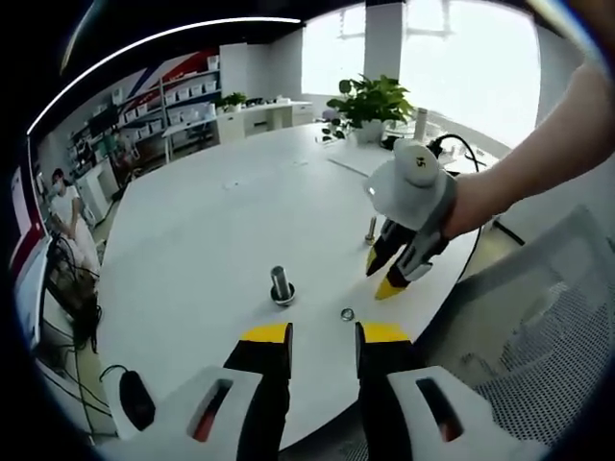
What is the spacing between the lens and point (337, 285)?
0.313 m

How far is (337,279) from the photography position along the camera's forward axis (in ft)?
1.055

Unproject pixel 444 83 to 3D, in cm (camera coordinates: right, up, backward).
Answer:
(156.4, 190.4, -168.0)

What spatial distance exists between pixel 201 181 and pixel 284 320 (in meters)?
0.587

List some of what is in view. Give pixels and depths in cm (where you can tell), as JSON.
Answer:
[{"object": "black mouse", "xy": [135, 399]}, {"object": "potted plant", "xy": [370, 97], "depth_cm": 77.2}, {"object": "white round table", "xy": [211, 230], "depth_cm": 41.0}, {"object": "small metal washer", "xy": [347, 315], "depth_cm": 27.4}, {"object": "thick threaded stud", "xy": [281, 285], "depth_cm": 25.7}, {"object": "thinner bolt", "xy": [371, 229], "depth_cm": 35.8}]

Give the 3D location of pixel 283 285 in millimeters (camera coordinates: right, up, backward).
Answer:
(-49, -69, -260)

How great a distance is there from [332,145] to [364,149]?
14.3 centimetres

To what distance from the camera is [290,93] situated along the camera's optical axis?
390.2 centimetres

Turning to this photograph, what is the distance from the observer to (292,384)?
19.7 centimetres

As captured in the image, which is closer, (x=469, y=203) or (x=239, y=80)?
(x=469, y=203)

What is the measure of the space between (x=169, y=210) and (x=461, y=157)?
56.53 inches

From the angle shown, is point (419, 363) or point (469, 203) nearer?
point (419, 363)

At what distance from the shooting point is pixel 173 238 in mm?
388

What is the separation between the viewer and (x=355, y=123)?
0.791 m

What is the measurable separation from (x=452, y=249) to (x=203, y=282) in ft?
1.625

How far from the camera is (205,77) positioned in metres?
3.377

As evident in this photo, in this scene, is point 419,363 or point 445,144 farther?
point 445,144

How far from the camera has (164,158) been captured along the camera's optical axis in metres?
3.468
